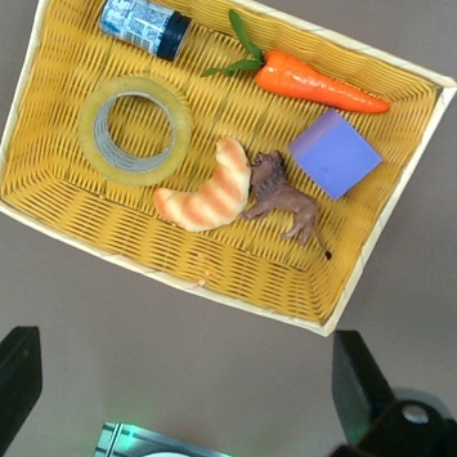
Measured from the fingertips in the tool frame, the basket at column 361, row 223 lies 15.2 cm right, 4.4 cm down and 33.8 cm forward.
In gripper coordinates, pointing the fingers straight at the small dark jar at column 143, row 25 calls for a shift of 6.2 cm left and 15.0 cm up.
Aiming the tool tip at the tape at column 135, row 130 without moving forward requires 8.2 cm left and 4.8 cm up.
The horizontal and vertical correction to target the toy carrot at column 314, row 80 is 10.3 cm right and 10.0 cm up.
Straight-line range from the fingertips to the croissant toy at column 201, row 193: 36.9 cm.
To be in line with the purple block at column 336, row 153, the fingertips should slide 12.0 cm right.
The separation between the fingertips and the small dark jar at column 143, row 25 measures 36.0 cm.
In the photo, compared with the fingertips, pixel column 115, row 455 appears lower.
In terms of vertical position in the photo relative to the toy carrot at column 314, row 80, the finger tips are further down.
